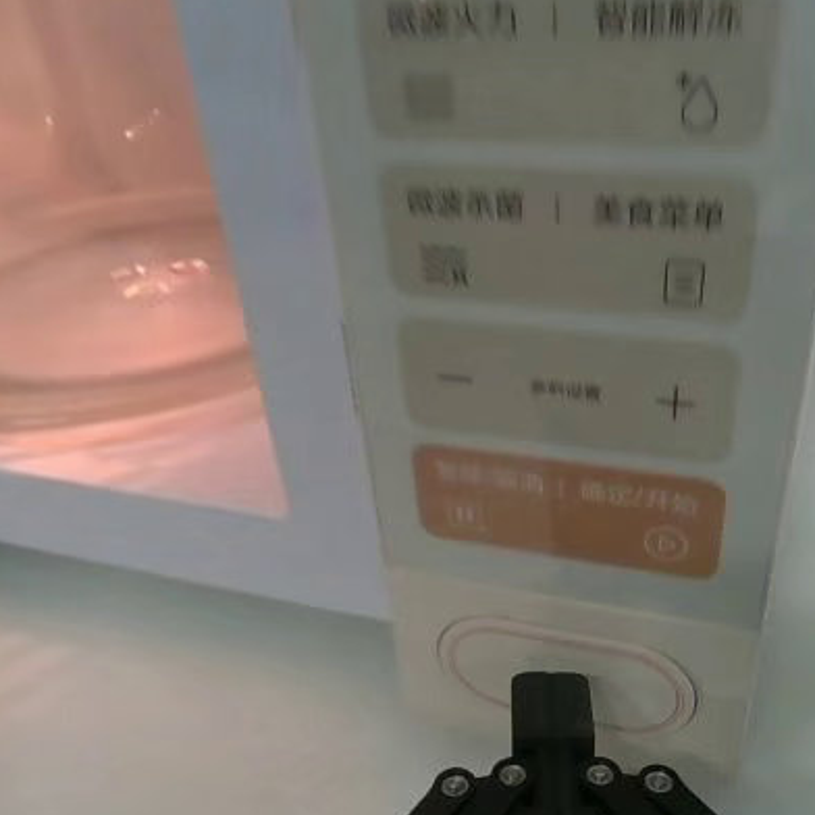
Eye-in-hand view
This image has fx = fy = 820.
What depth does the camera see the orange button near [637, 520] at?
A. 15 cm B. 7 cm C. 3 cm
A. 15 cm
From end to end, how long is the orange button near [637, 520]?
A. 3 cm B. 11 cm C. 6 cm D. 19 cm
C. 6 cm
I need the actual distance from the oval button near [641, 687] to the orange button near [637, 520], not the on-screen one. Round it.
4 cm
